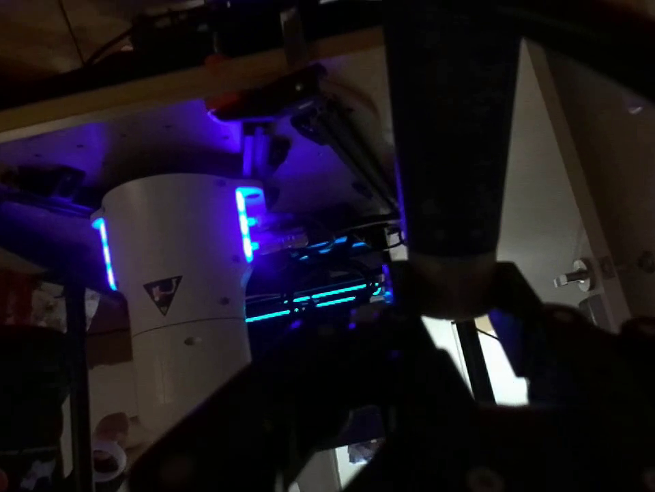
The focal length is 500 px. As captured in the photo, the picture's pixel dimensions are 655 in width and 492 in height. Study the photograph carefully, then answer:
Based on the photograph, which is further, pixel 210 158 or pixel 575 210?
pixel 575 210

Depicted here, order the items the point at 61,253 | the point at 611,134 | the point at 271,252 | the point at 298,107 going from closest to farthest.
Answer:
the point at 298,107
the point at 271,252
the point at 61,253
the point at 611,134

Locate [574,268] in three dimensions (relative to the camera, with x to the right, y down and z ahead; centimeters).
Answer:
(67.1, 6.2, 131.4)

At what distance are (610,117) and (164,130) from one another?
1122 mm

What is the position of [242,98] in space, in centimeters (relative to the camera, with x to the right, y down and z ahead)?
(-7.1, -12.4, 42.8)

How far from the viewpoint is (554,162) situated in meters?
1.33

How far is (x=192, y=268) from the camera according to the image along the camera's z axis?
1.630 feet

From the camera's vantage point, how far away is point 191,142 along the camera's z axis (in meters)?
0.50

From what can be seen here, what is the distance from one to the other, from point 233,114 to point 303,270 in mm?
413

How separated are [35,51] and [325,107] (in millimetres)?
1421

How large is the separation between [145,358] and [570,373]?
0.45m

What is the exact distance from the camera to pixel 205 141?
1.657 feet

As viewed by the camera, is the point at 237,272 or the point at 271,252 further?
the point at 271,252

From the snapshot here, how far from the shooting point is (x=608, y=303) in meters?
1.12

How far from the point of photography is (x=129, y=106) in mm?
443

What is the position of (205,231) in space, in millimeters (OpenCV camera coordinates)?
(-120, -15, 508)

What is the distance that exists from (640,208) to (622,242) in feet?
0.33

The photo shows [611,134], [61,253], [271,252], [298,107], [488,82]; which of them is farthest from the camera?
[611,134]

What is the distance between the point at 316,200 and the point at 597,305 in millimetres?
848

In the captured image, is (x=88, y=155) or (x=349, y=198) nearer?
(x=88, y=155)

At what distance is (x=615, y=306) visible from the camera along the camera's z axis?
1118 mm

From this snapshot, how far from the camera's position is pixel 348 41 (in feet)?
1.39

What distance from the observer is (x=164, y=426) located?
44.9 centimetres
